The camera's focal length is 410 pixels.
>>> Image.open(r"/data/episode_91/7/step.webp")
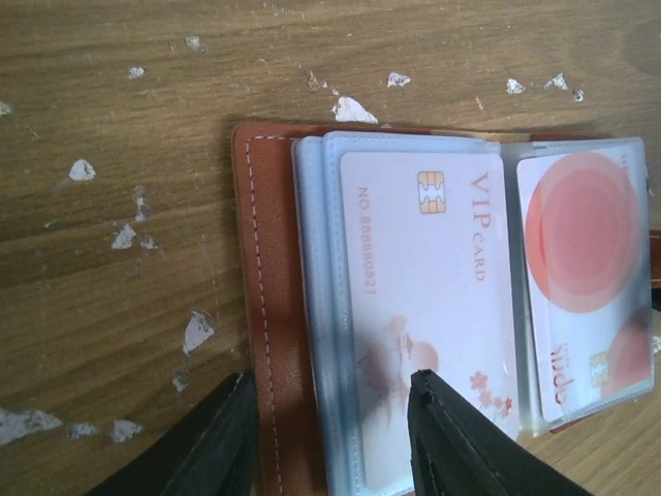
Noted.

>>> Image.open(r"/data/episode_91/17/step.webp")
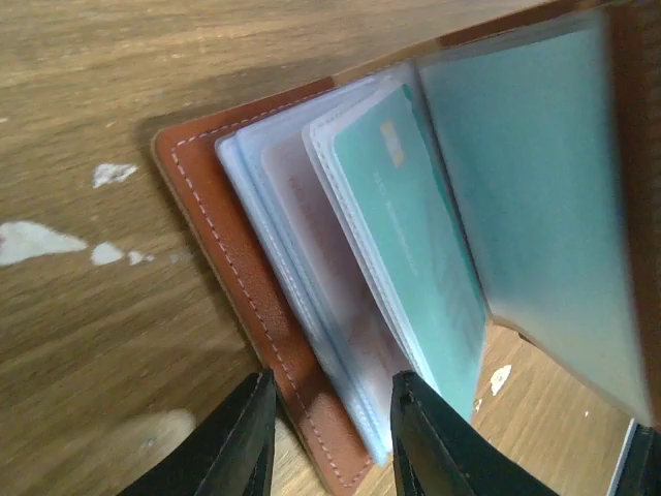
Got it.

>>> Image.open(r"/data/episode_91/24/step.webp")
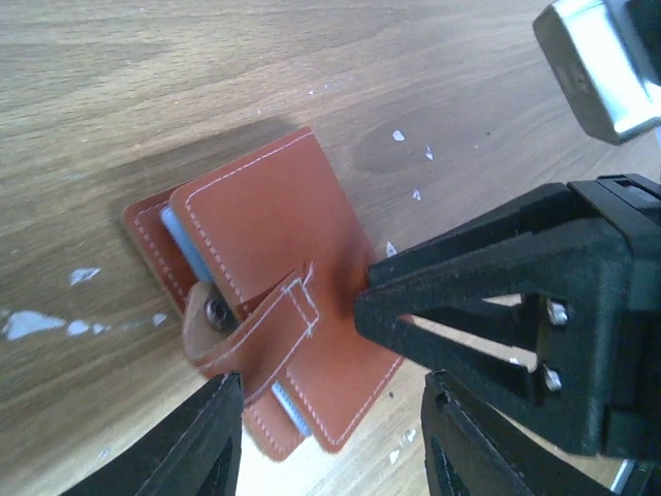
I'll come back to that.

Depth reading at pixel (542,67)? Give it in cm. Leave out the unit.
29.9

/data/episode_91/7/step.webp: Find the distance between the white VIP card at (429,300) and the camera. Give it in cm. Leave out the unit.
10.9

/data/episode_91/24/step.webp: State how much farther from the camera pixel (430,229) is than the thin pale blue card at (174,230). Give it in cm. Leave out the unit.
8.5

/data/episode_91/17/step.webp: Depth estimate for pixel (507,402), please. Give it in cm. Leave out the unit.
17.6

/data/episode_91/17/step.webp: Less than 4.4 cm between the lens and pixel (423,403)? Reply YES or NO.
NO

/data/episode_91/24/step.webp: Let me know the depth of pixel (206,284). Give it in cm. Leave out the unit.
12.9

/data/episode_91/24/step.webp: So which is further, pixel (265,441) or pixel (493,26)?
pixel (493,26)

